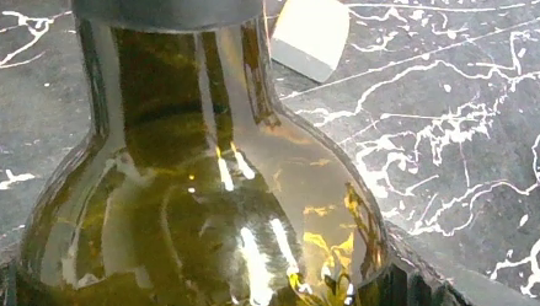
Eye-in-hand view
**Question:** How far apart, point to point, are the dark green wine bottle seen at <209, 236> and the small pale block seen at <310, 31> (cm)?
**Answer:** 26.2 centimeters.

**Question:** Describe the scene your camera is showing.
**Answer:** A shiny olive-green glass bottle with a dark band around its neck fills much of the view, with bright reflections on its curved body. Behind it is a dark grey surface with white marble-like veins. A small pale block-like object sits on that surface near the bottle's neck.

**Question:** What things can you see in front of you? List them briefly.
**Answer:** A glass bottle, a small pale block, a dark marbled surface

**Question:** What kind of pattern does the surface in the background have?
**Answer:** It is dark grey with irregular white veins, like marble.

